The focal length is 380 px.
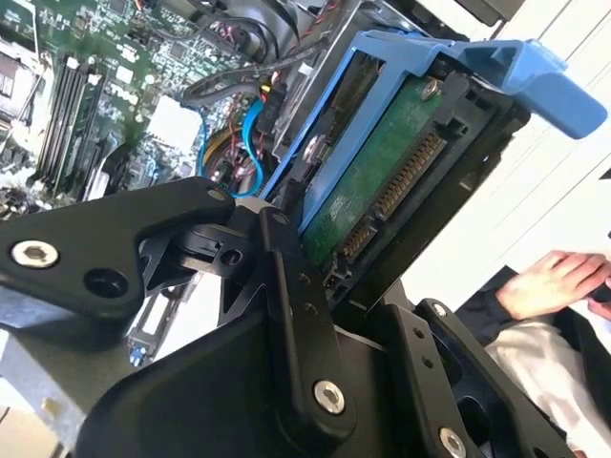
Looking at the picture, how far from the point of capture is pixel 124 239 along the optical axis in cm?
7.8

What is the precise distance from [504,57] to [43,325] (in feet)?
0.346

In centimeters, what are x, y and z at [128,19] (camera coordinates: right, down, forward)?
(-15.7, -18.6, 33.4)

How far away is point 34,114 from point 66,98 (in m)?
0.048

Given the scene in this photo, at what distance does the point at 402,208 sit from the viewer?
9.9 centimetres

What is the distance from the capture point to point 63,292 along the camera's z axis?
2.44 inches

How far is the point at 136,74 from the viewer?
14.10 inches

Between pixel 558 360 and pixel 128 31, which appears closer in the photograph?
pixel 128 31

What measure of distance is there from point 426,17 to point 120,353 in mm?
228

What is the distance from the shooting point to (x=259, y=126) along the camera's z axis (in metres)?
0.289

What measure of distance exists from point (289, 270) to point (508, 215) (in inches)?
17.64

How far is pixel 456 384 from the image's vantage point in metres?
0.105

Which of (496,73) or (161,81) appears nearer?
(496,73)

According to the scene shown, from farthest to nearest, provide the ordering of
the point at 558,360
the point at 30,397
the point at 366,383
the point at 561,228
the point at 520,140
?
the point at 558,360
the point at 561,228
the point at 520,140
the point at 366,383
the point at 30,397

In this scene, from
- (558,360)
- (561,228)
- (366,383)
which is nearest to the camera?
(366,383)

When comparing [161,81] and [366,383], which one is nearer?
[366,383]

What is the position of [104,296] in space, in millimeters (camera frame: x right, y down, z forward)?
(-37, 13, 69)

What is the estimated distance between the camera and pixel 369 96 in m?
0.126

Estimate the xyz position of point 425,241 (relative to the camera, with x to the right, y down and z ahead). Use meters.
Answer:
(0.032, 0.004, 0.101)

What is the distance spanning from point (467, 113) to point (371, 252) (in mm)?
42

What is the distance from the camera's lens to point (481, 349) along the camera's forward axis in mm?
109

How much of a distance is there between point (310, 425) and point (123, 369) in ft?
0.113

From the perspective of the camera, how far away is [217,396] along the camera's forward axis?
6.4cm
